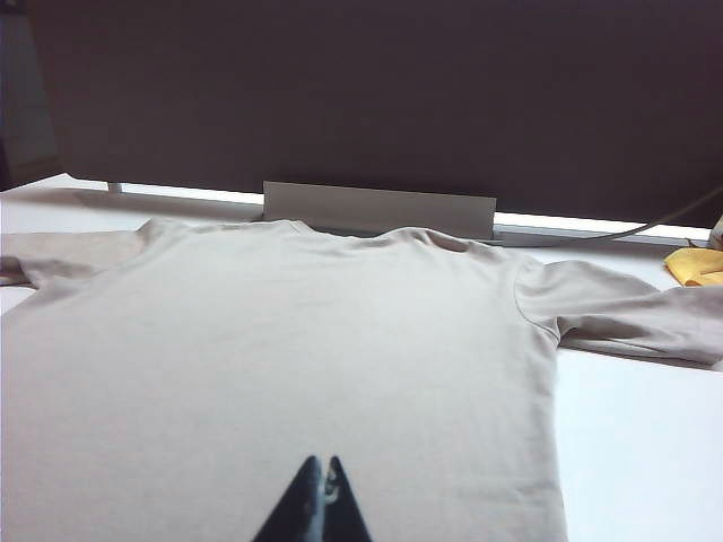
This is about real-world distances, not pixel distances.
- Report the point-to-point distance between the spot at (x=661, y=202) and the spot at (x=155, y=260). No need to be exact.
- Measured point to point, the spot at (x=661, y=202) and the spot at (x=155, y=260) are 0.70m apart.
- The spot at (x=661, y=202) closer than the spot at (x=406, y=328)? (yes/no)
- no
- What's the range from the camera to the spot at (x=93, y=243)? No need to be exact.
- Relative to the camera, the spot at (x=93, y=243) sits at a depth of 0.70m.
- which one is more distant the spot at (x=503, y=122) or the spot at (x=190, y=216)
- Checking the spot at (x=503, y=122) against the spot at (x=190, y=216), the farther from the camera turns out to be the spot at (x=190, y=216).
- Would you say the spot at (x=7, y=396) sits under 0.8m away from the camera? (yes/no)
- yes
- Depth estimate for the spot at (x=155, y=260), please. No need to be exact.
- The estimated depth of the spot at (x=155, y=260) from the camera is 0.65m.
